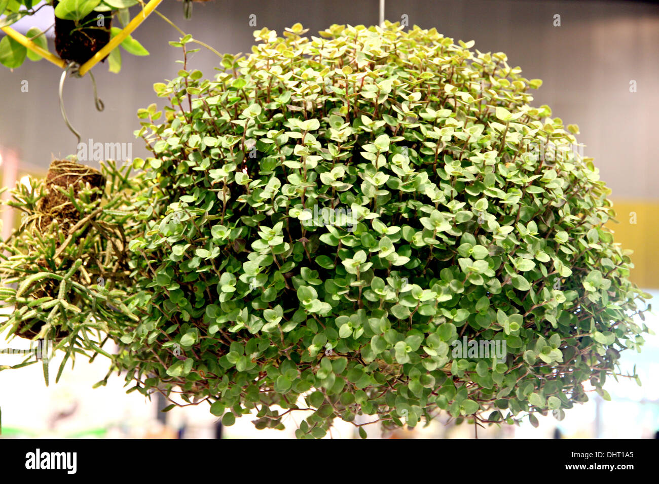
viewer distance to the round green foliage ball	45.9 centimetres.
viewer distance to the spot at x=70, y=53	58.5 centimetres.
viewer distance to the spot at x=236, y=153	49.6 centimetres.
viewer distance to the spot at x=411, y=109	50.7 centimetres.
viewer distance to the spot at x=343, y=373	46.7 centimetres.
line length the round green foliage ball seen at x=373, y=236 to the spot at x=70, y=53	32.9 centimetres.
